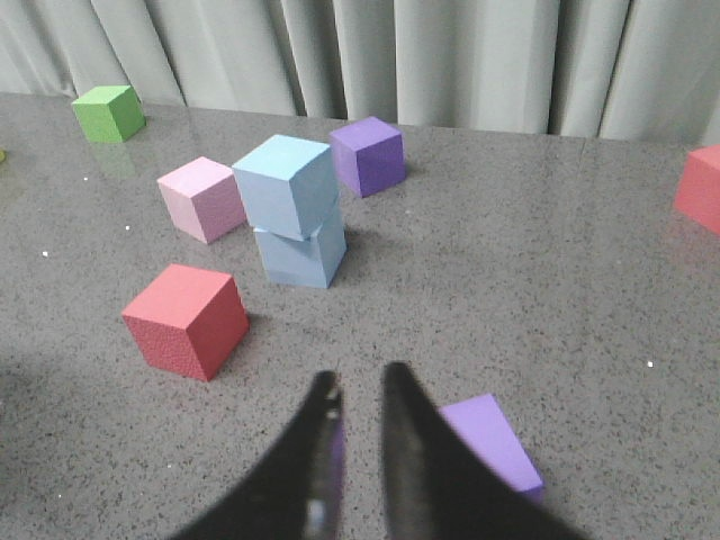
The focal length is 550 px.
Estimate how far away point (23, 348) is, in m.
0.489
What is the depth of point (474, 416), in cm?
31.2
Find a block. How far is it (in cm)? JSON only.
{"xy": [186, 321], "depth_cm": 40.3}
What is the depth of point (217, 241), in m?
0.583
